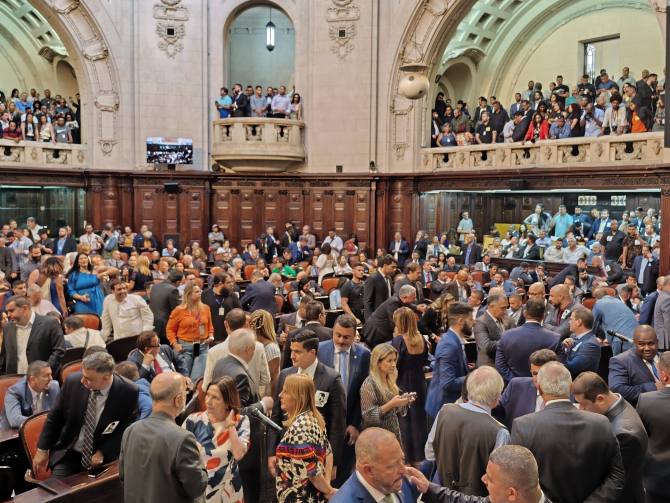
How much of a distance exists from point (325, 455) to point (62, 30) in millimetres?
18264

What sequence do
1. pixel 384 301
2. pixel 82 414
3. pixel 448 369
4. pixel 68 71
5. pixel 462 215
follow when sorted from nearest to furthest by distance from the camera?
1. pixel 82 414
2. pixel 448 369
3. pixel 384 301
4. pixel 462 215
5. pixel 68 71

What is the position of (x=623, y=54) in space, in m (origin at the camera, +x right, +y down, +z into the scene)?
(9.14, -6.24, 19.97)

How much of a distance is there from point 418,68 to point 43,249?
8458 mm

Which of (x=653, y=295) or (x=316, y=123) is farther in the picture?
(x=316, y=123)

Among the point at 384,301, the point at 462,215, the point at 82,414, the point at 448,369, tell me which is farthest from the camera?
the point at 462,215

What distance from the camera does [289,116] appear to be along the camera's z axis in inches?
785

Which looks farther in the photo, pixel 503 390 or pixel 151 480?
pixel 503 390

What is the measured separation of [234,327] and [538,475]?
301cm

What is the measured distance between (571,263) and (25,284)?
1035cm

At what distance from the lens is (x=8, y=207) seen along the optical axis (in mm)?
17940

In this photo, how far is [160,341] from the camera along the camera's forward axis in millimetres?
8219

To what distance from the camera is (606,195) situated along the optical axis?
49.2 ft

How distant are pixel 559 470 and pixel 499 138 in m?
15.0

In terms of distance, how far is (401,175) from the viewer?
19.0 meters

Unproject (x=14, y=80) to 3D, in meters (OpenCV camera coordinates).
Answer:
(-11.26, -6.03, 22.37)

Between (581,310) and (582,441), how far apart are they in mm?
2265

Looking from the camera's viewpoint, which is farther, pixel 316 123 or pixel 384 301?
pixel 316 123

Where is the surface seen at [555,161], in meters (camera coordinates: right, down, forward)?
(5.46, -2.21, 15.69)

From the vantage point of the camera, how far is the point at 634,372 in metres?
4.97

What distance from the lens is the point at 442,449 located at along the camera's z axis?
3954 millimetres

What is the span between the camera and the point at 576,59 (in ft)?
69.4

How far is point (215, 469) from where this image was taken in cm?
410
